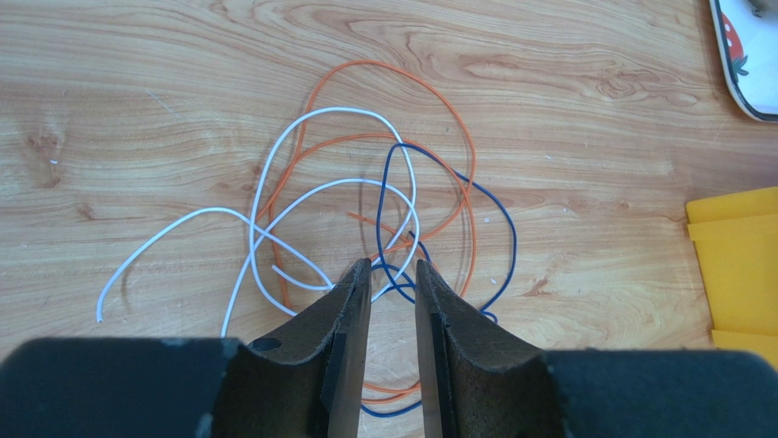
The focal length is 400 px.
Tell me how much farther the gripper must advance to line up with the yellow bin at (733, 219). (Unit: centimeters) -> 11.5 cm
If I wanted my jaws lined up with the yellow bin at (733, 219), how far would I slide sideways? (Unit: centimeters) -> 26.0 cm right
